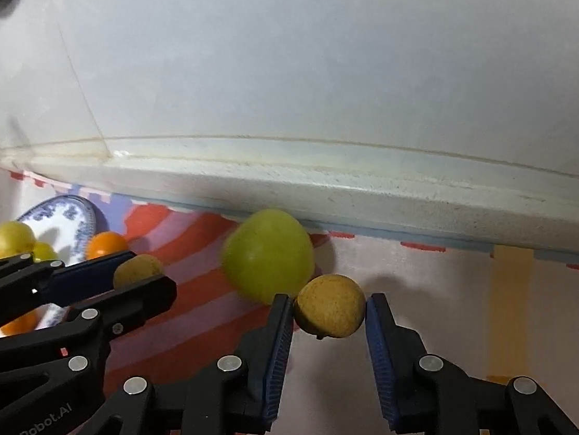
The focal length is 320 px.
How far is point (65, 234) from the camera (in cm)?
22.6
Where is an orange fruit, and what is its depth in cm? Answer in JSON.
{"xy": [106, 242], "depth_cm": 18.6}
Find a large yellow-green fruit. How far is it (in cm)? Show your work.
Location: (267, 256)
Edge pixels: (237, 290), (301, 226)
Apparent size = sqrt((301 - 237)^2 + (290 - 226)^2) = 91 px
Actual size: about 4.5 cm
Distance from the camera = focal length * actual size / apparent size = 320 * 4.5 / 91 = 15.8 cm
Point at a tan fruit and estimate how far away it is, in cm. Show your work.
Location: (331, 303)
Edge pixels: (294, 306), (364, 306)
Apparent size = 364 - 294 = 70 px
Actual size: about 2.6 cm
Distance from the camera = focal length * actual size / apparent size = 320 * 2.6 / 70 = 11.9 cm
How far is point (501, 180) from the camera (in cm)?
15.4
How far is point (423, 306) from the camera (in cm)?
16.0
